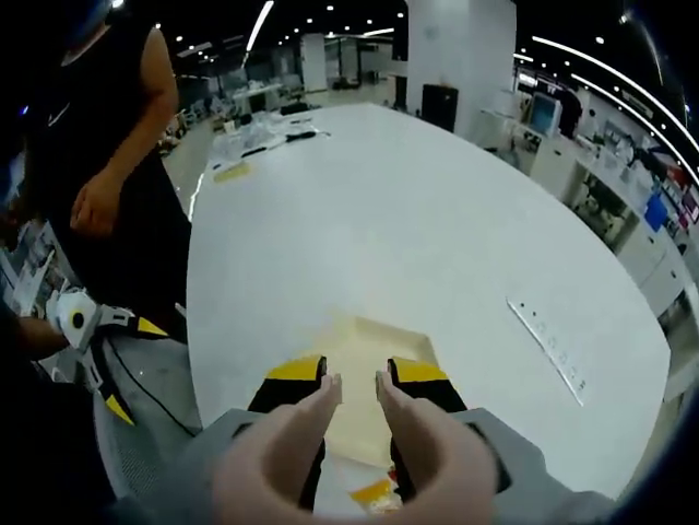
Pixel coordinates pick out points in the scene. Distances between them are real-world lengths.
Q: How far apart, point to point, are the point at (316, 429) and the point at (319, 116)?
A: 149.4 cm
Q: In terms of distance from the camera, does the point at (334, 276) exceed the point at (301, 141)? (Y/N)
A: N
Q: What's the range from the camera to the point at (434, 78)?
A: 207.6 cm
